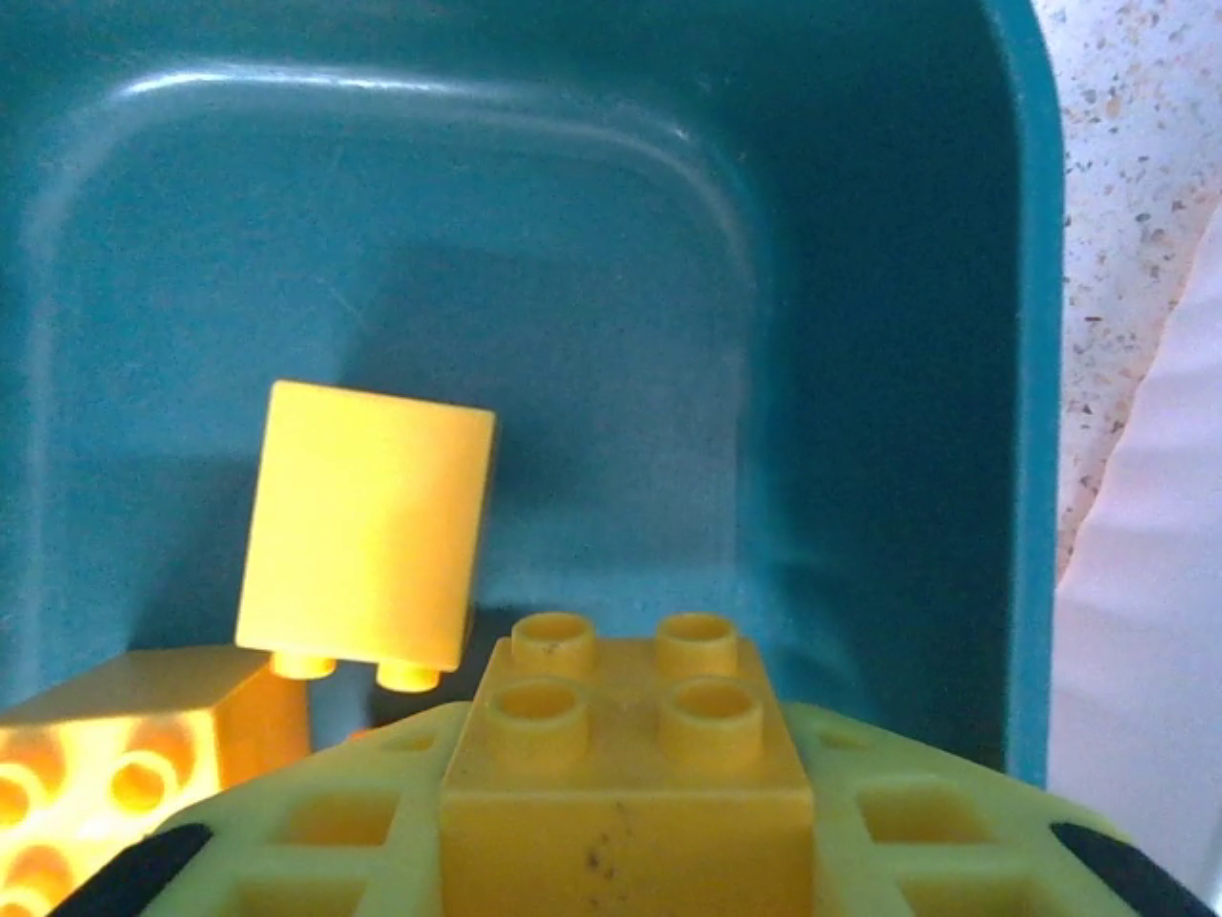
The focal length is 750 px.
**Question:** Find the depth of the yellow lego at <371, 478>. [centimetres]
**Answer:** About 11 centimetres

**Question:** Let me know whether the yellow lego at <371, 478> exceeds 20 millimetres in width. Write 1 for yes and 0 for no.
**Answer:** 1

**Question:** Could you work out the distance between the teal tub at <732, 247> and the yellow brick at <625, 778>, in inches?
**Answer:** About 4 inches

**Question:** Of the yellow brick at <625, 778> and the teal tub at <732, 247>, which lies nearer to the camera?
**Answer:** The yellow brick

